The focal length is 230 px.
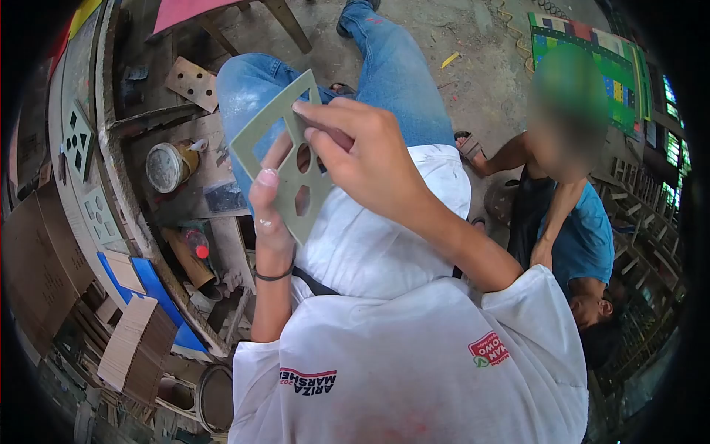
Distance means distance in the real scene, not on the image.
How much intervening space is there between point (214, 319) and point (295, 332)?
797 millimetres

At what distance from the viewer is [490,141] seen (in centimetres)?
83.4

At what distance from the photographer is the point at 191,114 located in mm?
479

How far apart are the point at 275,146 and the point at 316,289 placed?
0.639ft

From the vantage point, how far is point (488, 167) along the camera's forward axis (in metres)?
0.785

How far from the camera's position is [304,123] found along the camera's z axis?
185 mm

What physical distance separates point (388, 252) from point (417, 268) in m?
0.043

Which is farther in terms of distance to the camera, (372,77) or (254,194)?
(372,77)

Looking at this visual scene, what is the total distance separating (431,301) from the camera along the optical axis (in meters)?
0.254

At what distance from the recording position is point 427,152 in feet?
0.978

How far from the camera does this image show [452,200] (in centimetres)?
30.6

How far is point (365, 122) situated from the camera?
0.146 metres

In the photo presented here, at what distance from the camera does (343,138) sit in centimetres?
16.9

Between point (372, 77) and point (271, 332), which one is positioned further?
point (372, 77)

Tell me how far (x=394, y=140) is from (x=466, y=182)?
22.8 centimetres

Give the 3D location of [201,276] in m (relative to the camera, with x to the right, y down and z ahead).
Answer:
(-0.470, 0.154, 0.595)

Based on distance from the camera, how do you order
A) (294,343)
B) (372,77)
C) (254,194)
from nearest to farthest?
(254,194) → (294,343) → (372,77)

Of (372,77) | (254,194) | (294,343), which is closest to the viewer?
(254,194)

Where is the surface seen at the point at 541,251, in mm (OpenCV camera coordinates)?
(532, 64, 464)

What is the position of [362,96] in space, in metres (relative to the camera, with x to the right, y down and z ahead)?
(0.020, -0.219, 0.334)

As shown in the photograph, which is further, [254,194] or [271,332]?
[271,332]

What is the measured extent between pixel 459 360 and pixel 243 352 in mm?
298

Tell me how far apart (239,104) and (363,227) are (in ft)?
0.848
